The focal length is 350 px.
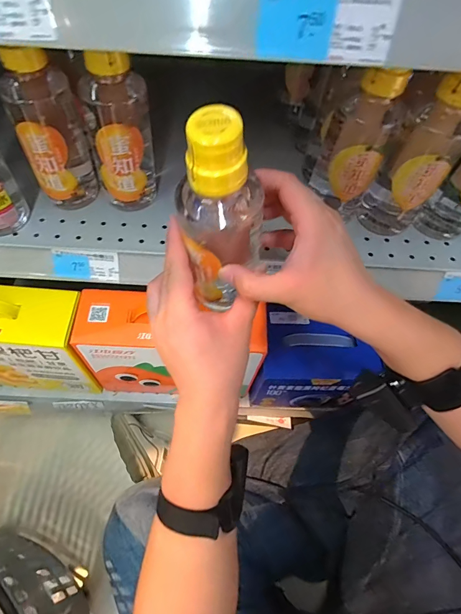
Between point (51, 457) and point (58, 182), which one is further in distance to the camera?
point (51, 457)

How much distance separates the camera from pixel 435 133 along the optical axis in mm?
368

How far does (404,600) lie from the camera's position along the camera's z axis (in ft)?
1.472

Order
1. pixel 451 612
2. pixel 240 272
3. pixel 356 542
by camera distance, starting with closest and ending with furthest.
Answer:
pixel 240 272, pixel 451 612, pixel 356 542

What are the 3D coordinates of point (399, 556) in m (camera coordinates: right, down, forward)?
(0.227, 0.340, 0.469)

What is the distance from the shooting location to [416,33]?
0.286 meters

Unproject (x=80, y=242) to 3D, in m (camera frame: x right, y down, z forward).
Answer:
(-0.183, -0.077, 0.415)

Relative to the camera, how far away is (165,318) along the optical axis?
275 mm

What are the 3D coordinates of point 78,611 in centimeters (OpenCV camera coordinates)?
(-23.9, 47.5, 49.7)

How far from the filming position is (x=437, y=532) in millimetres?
462

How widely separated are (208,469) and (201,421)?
1.63 inches

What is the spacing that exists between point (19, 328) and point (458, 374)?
47.7 cm

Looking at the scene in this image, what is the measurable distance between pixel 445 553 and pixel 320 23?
581 mm

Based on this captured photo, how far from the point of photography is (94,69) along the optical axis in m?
0.327

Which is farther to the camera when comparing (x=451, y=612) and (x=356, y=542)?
(x=356, y=542)

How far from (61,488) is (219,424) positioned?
0.545m

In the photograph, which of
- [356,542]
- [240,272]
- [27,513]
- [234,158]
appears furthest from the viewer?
[27,513]

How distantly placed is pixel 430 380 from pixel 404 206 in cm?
21.8

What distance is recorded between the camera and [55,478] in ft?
2.126

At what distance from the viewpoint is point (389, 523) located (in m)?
0.488

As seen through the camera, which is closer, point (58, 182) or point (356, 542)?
point (58, 182)

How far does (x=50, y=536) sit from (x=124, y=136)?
0.675 metres

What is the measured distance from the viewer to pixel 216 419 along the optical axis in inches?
11.06
